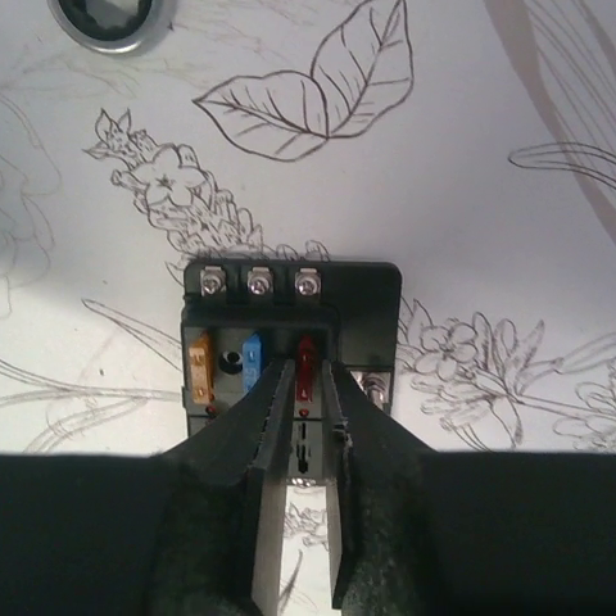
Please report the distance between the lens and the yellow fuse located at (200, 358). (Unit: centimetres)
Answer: 15.1 cm
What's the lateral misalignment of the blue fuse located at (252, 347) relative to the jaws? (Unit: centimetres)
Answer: Left: 1.2 cm
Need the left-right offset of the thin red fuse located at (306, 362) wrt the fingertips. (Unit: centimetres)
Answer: Right: 0.3 cm
